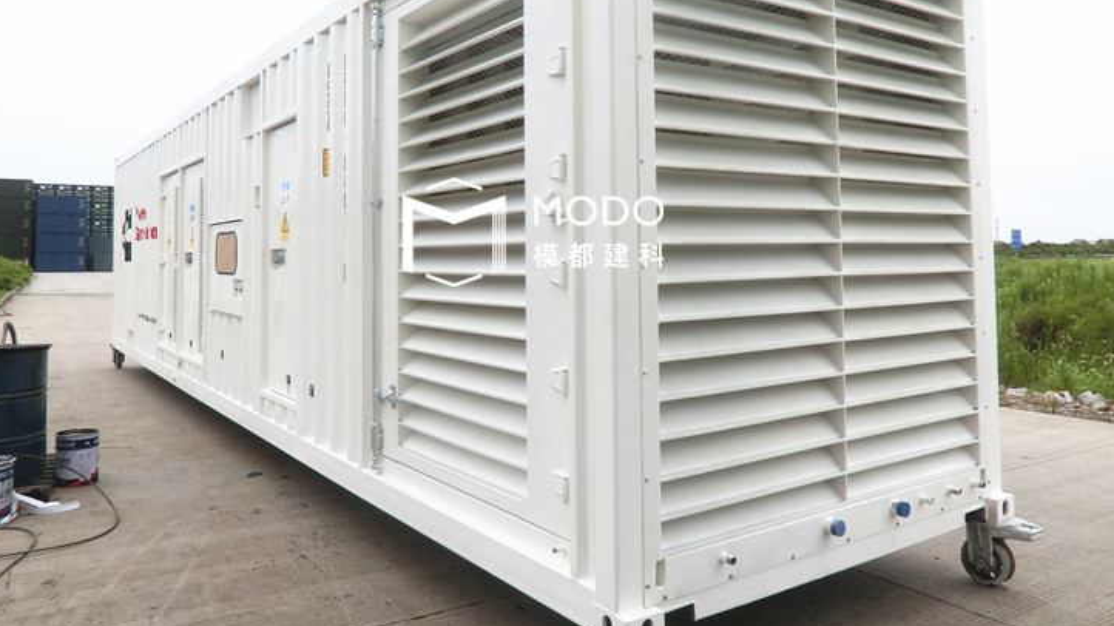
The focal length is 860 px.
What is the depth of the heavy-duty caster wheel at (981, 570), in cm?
420.4
